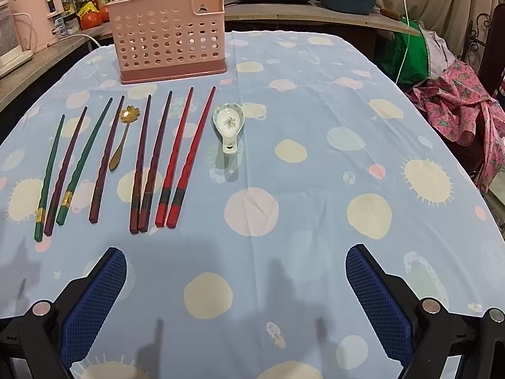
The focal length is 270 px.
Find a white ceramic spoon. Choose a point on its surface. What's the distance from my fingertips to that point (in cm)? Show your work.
Where the fingertips would meet: pixel (239, 249), depth ≈ 12.9 cm
White ceramic spoon: pixel (229, 127), depth ≈ 31.1 cm
Forward = object depth − fingertip depth = 31.1 − 12.9 = 18.2 cm
Right of the fingertips ≈ -1.0 cm
Down from the fingertips ≈ -9.0 cm
Total distance = √(forward² + right² + down²) = √(18.2² + (-1.0)² + (-9.0)²) = 20.3 cm
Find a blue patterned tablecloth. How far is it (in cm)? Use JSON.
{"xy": [323, 165], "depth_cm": 26.3}
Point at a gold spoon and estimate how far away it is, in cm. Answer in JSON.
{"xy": [121, 138], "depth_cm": 31.1}
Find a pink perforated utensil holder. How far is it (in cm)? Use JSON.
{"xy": [170, 39], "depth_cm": 38.0}
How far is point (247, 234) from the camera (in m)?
0.21
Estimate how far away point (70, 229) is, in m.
0.22
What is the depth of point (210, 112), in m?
0.34
